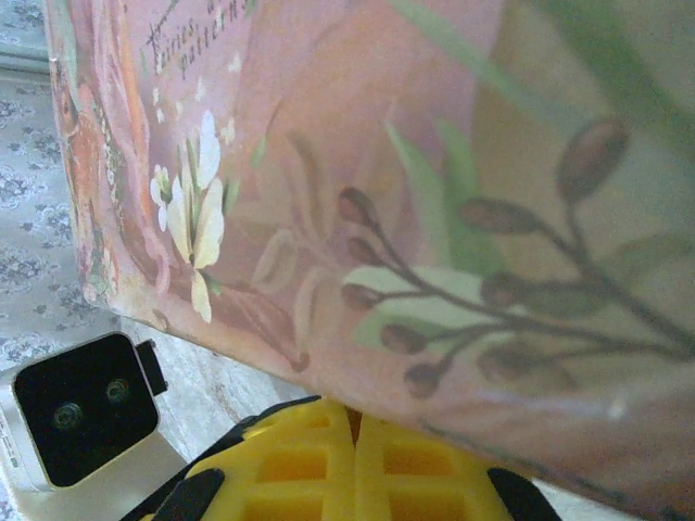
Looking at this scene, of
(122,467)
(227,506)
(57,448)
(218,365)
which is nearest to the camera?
(227,506)

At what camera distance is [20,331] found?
55.1cm

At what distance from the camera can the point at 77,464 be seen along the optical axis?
13.8 centimetres

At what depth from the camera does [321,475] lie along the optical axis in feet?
0.218

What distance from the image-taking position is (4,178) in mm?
575

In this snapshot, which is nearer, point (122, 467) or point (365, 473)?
point (365, 473)

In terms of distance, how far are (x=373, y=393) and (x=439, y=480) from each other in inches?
0.60

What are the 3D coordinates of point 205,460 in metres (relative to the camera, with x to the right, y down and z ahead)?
(-0.023, 0.032, 0.067)

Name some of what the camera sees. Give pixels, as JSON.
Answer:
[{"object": "pink printed box", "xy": [455, 195]}]

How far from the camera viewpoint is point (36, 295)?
0.569 meters

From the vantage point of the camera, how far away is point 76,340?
586mm

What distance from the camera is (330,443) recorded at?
7.1cm

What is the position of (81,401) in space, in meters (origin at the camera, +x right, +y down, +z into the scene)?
(-0.092, 0.048, 0.145)

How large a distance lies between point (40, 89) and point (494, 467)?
2.590ft

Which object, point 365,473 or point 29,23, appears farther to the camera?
point 29,23

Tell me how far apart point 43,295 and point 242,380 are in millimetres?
465

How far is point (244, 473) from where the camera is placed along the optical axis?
0.063 m

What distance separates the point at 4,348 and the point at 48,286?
92mm
